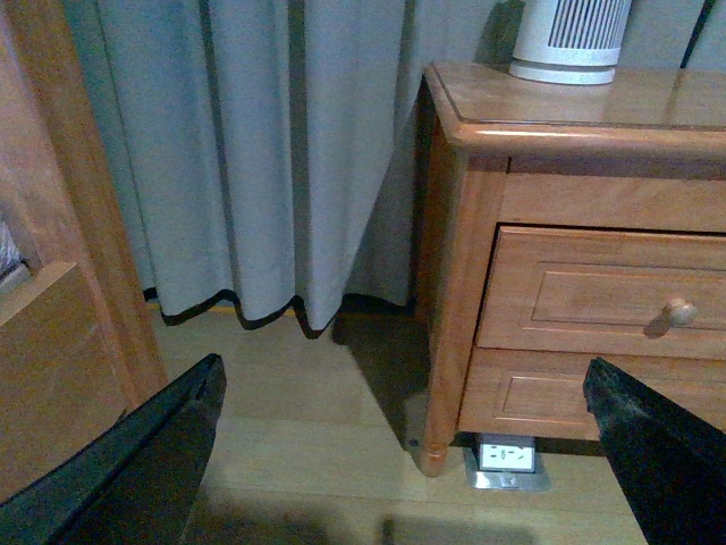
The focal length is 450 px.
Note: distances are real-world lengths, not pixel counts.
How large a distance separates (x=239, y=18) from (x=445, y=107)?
1.178ft

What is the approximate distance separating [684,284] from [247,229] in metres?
0.628

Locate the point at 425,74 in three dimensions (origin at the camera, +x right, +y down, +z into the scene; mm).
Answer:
(89, -288, 635)

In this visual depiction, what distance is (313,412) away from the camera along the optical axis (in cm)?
74.9

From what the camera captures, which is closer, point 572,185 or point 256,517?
point 572,185

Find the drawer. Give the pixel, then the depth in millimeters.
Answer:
(618, 293), 451 millimeters

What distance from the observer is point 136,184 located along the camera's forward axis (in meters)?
0.746

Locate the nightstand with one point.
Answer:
(545, 108)

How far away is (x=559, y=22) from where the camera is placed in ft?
1.676

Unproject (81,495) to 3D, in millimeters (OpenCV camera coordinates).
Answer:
(-38, 29, 61)

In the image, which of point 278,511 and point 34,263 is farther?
point 278,511

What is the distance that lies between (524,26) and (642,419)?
1.952 ft

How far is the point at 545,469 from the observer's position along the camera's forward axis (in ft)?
2.153

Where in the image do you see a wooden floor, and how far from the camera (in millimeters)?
(307,421), 733 millimeters

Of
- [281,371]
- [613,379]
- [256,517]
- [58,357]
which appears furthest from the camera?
[281,371]

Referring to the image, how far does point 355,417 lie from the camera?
2.436ft

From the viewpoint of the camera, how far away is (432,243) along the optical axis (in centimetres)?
68.0

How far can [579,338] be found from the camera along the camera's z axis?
1.581 feet

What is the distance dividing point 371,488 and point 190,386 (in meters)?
0.617

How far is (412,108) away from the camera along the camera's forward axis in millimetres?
714
